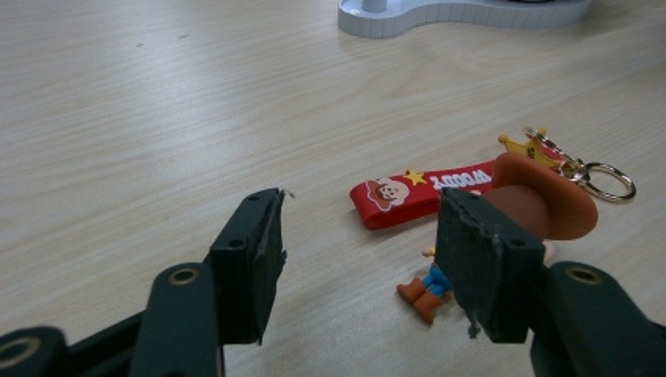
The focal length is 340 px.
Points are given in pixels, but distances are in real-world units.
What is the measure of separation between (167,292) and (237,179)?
103 millimetres

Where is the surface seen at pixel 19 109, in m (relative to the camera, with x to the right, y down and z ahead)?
(-0.187, -0.047, 0.202)

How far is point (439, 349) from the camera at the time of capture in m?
0.109

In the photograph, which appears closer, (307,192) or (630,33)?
(307,192)

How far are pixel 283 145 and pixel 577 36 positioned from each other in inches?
10.01

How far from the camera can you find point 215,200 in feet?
0.499

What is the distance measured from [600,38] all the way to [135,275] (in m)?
0.347

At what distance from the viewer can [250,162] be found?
16.9 cm

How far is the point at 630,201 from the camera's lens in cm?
15.2

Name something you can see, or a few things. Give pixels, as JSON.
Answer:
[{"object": "keychain", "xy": [473, 184]}]

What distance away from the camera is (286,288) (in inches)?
4.85

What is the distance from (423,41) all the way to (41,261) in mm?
264

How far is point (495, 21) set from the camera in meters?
0.275

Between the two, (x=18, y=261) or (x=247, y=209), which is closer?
(x=247, y=209)

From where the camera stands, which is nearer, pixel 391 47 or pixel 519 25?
pixel 391 47

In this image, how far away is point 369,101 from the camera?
0.206m

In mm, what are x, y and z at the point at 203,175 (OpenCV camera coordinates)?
(-62, -7, 163)

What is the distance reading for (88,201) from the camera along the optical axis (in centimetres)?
15.2
